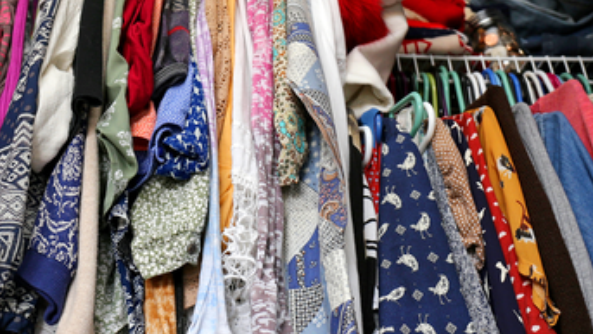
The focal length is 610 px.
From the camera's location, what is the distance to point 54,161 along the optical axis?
2.65ft

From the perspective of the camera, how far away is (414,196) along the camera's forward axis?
91cm

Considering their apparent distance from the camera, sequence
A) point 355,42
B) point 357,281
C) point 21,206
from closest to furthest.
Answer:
point 21,206 → point 357,281 → point 355,42

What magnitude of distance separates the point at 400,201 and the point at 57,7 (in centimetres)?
58

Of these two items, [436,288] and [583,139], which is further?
[583,139]

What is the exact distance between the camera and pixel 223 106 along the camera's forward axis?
2.94 ft

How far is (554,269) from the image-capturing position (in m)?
0.93

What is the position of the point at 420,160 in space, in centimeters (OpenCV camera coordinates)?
(18, -1, 95)

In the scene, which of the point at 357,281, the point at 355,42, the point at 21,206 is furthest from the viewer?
the point at 355,42

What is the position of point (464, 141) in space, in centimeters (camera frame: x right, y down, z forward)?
(29, -5, 111)

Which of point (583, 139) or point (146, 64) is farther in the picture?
point (583, 139)

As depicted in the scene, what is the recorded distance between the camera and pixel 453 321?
0.83 metres

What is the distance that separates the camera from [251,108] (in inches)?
34.7

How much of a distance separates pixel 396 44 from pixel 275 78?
0.27 m

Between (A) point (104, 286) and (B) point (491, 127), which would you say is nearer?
(A) point (104, 286)

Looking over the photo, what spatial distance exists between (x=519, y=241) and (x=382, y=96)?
30 cm

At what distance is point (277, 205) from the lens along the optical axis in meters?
0.86

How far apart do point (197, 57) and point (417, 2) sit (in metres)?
0.73

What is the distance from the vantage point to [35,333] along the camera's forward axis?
756 millimetres

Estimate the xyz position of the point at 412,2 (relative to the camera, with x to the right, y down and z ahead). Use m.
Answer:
(0.27, -0.39, 1.45)

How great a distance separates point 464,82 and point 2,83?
961 mm

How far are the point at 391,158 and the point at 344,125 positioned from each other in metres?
0.09

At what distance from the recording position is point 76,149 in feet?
2.63
